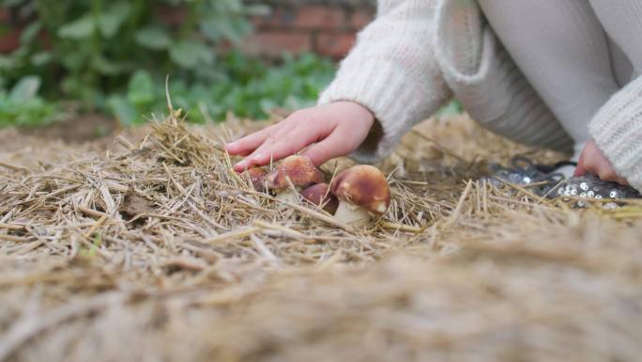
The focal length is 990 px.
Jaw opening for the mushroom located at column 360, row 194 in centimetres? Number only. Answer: 4.8
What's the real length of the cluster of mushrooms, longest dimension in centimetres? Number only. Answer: 12.0
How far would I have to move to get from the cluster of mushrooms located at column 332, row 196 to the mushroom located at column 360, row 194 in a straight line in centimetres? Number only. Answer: 4.3
